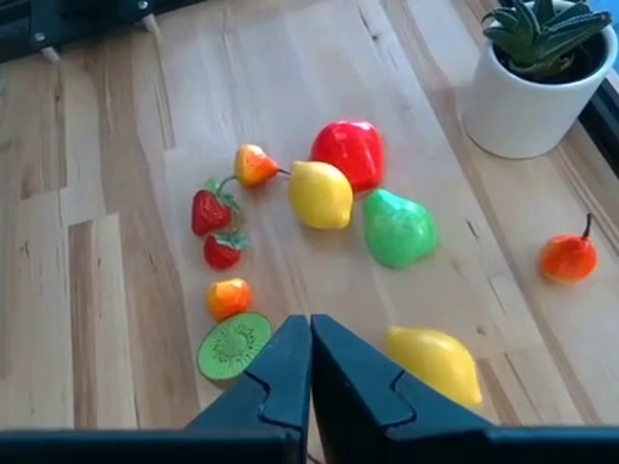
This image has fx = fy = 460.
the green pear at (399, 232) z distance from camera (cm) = 31
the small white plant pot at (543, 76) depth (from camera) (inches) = 11
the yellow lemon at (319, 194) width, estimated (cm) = 4
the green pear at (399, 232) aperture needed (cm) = 5
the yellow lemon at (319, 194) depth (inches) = 12
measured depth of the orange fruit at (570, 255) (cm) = 27
